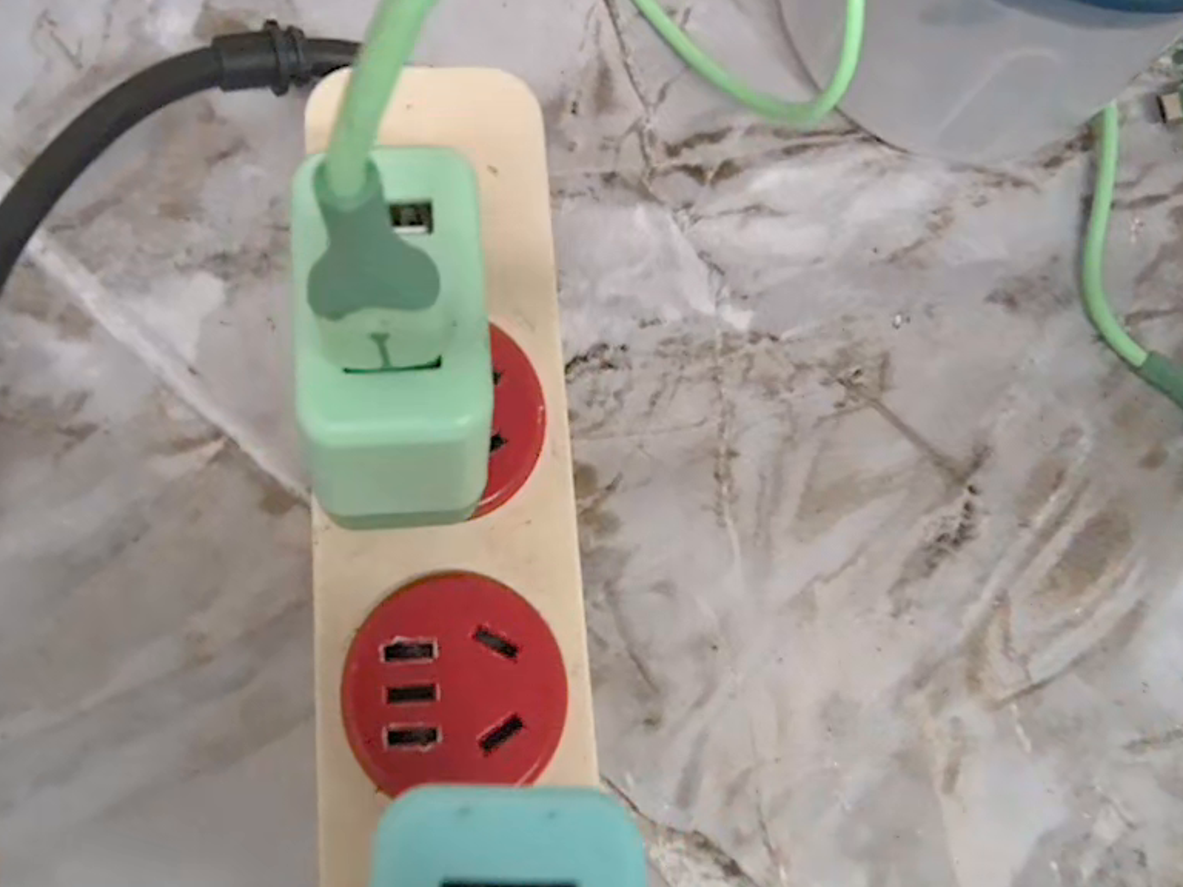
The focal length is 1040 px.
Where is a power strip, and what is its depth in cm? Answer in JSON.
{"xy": [458, 107], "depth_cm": 19.6}
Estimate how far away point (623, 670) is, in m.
0.20
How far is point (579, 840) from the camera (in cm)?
9.3
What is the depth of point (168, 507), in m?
0.20
